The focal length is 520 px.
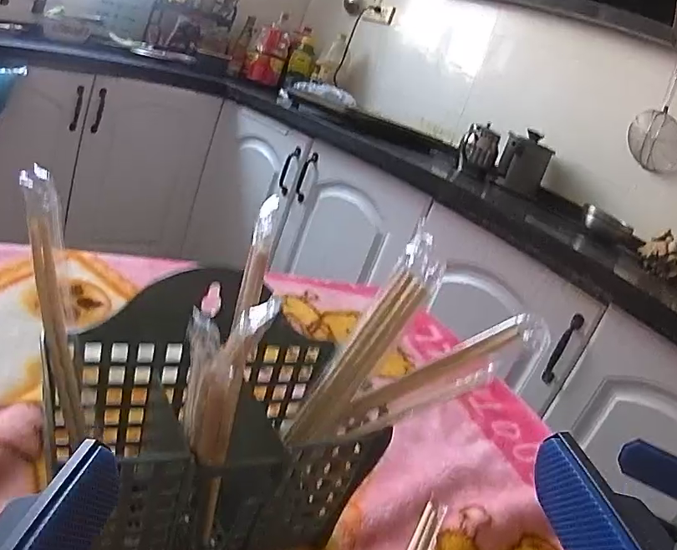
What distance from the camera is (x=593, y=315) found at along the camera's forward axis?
742mm

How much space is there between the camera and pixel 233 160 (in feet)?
4.743

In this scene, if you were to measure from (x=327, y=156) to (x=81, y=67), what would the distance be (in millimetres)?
692

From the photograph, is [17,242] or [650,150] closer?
[650,150]

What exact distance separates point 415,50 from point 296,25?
25.24 inches

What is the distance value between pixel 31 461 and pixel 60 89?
1.178m

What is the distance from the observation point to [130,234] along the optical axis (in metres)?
1.506

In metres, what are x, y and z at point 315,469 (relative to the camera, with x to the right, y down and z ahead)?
(-0.012, 0.102, 0.258)

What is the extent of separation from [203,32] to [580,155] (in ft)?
4.488

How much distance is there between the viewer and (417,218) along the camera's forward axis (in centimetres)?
99.3

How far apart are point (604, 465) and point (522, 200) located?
0.667 meters

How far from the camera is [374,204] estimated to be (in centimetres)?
107.3

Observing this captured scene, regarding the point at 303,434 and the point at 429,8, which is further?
the point at 429,8

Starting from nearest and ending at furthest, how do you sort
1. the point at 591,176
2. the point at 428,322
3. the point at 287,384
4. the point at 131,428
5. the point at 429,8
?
the point at 131,428
the point at 287,384
the point at 428,322
the point at 591,176
the point at 429,8

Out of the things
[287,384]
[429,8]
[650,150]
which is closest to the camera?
[287,384]

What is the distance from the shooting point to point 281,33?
5.536ft

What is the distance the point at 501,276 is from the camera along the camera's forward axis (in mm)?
862

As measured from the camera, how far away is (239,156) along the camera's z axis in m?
1.432

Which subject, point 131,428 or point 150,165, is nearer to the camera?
point 131,428

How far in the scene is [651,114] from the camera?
1089mm

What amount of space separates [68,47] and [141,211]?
554mm

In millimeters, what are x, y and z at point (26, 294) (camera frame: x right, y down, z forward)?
(-303, 15, 436)

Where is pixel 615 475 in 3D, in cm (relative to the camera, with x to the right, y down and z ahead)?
(45.0, 31.3, 69.7)
